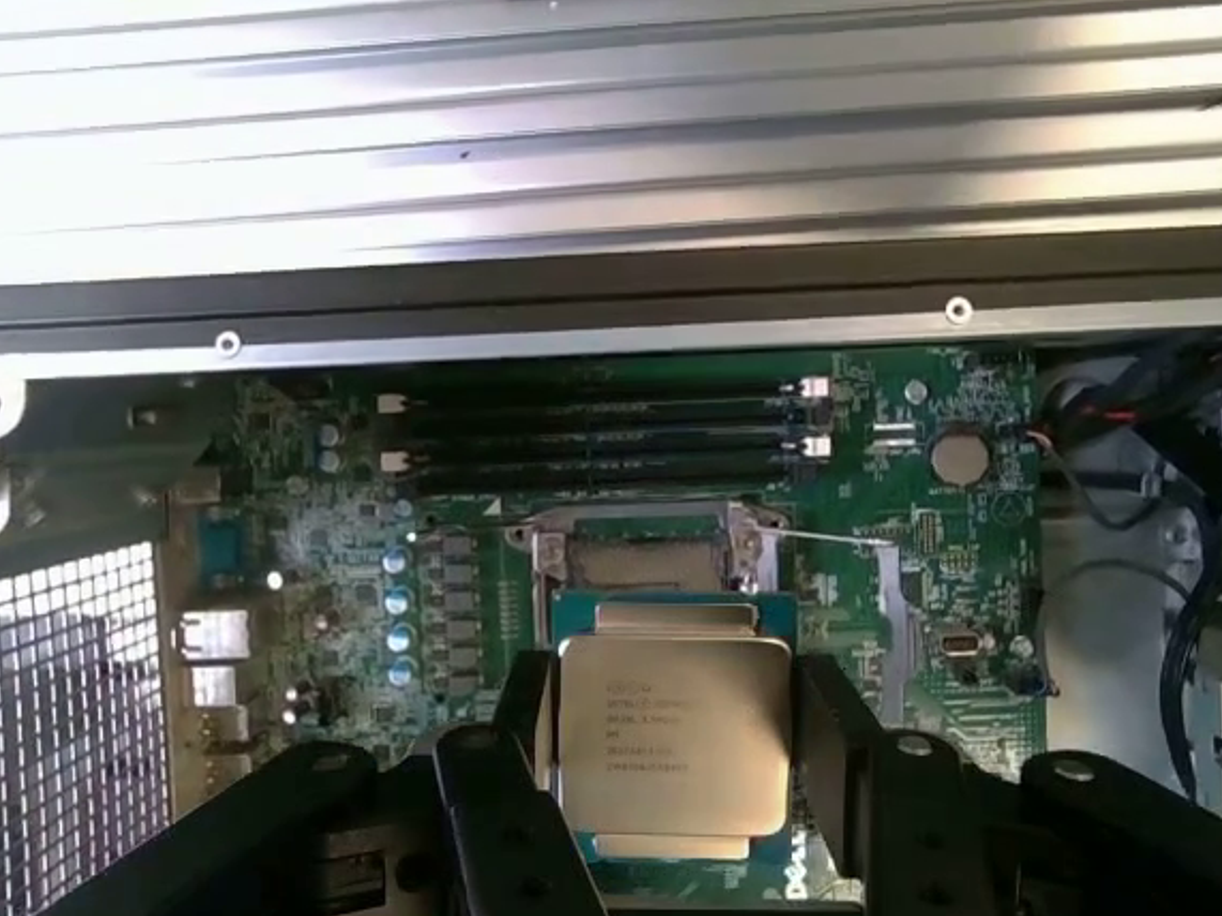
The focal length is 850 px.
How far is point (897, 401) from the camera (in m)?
0.30
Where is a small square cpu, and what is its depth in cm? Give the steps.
Location: (673, 730)
Endpoints: (671, 856), (676, 595)
Size in the image = sqrt((676 - 671)^2 + (856 - 595)^2) = 261 px
Physical size ≈ 4.2 cm
Depth = focal length * physical size / size in the image = 850 * 4.2 / 261 = 13.7 cm
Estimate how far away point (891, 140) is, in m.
0.33
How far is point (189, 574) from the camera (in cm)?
29.4
